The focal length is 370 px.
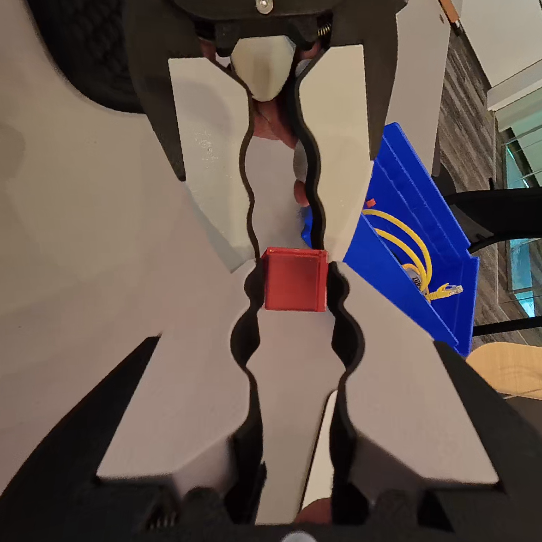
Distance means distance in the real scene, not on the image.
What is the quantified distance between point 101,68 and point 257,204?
0.631ft

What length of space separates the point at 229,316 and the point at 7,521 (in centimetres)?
5.9

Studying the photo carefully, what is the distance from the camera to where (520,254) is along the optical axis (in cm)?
379.6

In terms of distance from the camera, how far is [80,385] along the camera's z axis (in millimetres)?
278

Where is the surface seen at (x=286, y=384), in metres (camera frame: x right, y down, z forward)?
(0.018, 0.128, 0.402)

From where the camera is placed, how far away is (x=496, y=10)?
4.18 m

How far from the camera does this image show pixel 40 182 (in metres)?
0.30

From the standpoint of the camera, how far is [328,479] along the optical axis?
0.40 meters

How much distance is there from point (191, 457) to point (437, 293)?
0.43m

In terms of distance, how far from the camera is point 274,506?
348mm

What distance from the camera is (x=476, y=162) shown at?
3719 mm

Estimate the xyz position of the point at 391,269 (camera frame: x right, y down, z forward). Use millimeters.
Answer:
(148, 1, 443)

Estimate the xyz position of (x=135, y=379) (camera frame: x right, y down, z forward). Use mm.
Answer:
(-29, 24, 82)

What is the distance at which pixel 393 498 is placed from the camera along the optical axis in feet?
0.18

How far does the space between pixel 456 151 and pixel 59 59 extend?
366.6 centimetres

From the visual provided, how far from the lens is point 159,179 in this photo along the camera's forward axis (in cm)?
37.4

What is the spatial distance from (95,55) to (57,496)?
37.9cm
